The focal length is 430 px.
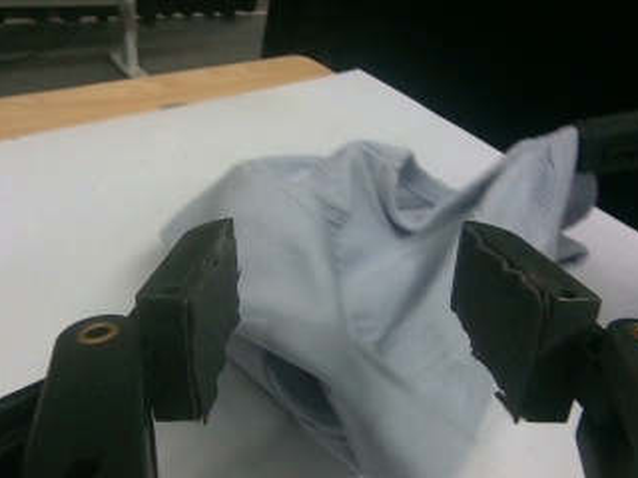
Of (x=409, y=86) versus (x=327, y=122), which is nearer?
(x=327, y=122)

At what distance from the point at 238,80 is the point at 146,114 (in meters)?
0.164

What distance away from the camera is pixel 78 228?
0.850ft

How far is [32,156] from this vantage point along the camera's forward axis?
0.969ft

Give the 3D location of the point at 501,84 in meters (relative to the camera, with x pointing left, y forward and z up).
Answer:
(-0.340, 0.814, 0.288)

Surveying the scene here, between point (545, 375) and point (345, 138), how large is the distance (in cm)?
36.5

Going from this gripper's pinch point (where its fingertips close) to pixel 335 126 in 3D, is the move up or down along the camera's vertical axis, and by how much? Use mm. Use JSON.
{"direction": "up", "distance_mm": 119}

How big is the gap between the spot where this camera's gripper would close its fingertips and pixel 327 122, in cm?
34.2

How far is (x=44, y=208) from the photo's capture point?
0.264 m

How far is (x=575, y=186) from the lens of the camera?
0.803 ft

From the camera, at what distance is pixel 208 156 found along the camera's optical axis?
0.345 m

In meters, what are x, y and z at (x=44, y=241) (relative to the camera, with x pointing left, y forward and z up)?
(0.159, 0.245, -0.002)

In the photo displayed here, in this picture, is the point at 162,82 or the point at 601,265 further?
the point at 162,82

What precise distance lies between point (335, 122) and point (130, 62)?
1499 millimetres

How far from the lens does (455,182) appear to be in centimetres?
40.5

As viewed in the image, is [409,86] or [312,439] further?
[409,86]

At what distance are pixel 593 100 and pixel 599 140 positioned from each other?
0.566 meters

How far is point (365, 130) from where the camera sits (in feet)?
1.440

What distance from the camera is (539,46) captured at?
738 mm

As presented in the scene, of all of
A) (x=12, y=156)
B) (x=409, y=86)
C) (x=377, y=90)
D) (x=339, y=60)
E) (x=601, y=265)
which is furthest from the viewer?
(x=339, y=60)

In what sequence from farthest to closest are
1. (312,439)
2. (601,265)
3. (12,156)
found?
1. (601,265)
2. (12,156)
3. (312,439)

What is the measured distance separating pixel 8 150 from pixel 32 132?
0.062 m

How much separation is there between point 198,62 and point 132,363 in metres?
2.053

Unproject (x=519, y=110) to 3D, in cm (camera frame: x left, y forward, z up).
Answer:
(-36.3, 79.3, 23.3)

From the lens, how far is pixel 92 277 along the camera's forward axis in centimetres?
23.6

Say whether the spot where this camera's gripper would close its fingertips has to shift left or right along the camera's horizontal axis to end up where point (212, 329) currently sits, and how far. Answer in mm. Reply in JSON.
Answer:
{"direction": "left", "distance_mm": 26}

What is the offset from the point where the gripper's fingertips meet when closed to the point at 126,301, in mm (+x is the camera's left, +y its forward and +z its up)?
(110, 116, -26)
